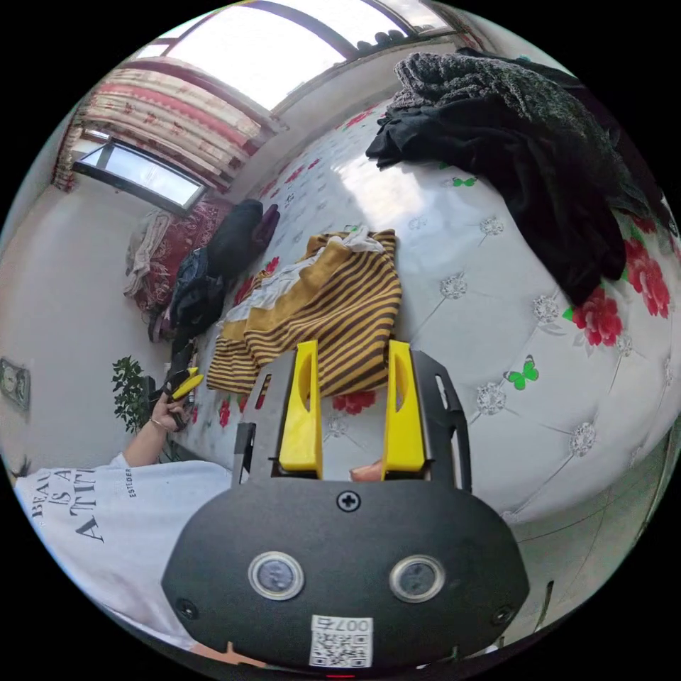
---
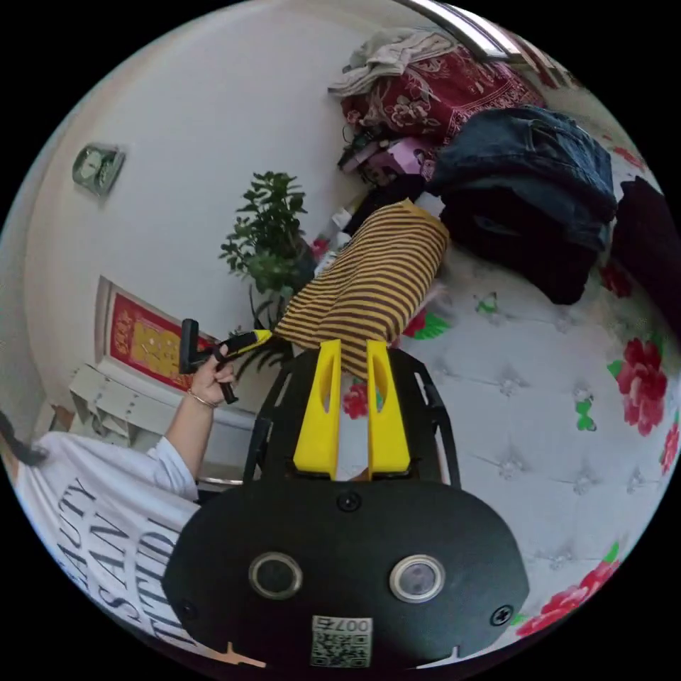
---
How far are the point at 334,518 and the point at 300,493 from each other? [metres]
0.012

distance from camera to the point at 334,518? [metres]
0.041

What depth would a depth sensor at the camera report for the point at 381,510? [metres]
0.042

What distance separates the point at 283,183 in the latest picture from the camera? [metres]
0.606

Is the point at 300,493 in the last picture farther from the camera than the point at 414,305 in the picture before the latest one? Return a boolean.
False

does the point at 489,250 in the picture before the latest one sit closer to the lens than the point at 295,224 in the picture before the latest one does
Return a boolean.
True

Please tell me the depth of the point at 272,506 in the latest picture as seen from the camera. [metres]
0.043

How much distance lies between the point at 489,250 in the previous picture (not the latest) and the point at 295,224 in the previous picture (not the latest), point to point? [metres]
0.749

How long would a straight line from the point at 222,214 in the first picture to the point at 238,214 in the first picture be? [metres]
1.531

